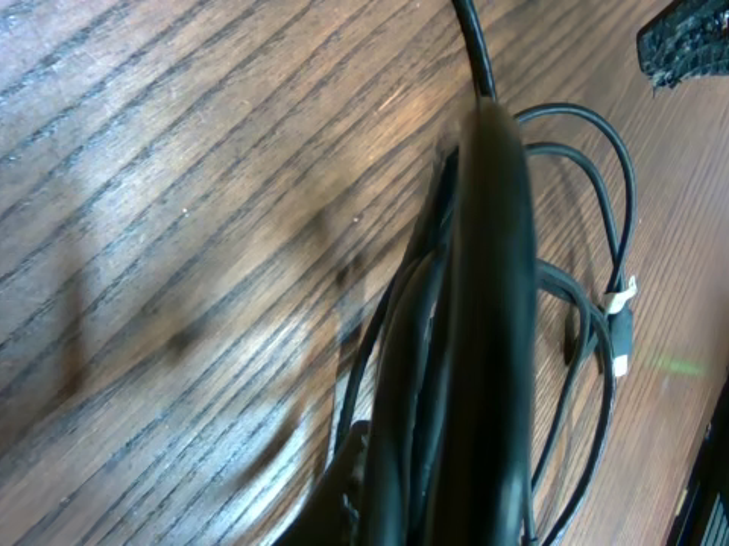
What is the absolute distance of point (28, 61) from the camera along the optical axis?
0.091 meters

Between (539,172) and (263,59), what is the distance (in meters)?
0.120

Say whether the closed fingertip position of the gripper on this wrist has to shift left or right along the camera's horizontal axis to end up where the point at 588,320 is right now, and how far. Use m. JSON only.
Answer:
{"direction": "right", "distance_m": 0.096}

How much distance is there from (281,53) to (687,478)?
0.403m

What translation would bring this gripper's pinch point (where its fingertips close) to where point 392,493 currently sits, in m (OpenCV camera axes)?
(-0.002, -0.002, -0.023)

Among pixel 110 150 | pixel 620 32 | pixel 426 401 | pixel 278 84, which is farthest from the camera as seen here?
pixel 620 32

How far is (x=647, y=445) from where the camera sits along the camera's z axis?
29.4 centimetres

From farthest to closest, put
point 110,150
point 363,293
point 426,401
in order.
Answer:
1. point 363,293
2. point 110,150
3. point 426,401

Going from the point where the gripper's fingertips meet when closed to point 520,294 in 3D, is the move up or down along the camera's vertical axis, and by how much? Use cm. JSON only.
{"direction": "up", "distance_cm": 3.2}

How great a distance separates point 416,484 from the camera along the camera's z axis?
0.074m

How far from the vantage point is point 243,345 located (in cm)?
12.2

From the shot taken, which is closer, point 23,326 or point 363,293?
point 23,326

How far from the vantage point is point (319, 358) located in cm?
13.6

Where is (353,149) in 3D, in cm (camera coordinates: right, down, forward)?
(-0.3, -3.4, 13.6)

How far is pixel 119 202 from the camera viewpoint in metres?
0.102

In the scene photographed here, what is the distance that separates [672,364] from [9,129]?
0.349 metres

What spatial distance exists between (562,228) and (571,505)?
0.138 metres

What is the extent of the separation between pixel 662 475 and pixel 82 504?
1.127ft

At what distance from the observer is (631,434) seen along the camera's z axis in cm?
27.5

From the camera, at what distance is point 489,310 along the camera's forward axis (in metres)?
0.051

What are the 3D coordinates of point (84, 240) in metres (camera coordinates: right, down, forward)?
(-0.054, -0.006, 0.099)

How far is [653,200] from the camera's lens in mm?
264

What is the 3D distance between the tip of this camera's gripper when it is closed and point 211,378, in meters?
0.048

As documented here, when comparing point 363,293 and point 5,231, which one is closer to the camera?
point 5,231

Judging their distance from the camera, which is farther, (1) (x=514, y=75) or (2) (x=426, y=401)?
(1) (x=514, y=75)

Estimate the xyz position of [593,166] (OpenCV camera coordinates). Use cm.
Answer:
(10.2, -4.8, 21.3)
